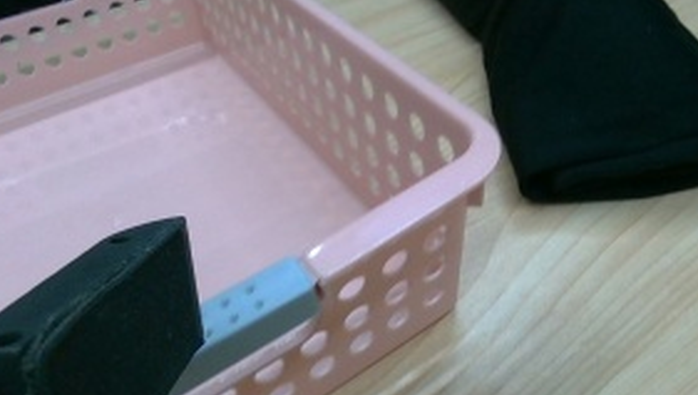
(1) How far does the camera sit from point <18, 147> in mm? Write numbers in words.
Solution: three hundred nineteen millimetres
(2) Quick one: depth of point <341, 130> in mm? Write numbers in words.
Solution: two hundred thirty-five millimetres
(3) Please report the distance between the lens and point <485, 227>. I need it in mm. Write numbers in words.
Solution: two hundred thirty-three millimetres
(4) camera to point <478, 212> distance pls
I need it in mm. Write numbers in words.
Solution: two hundred forty millimetres
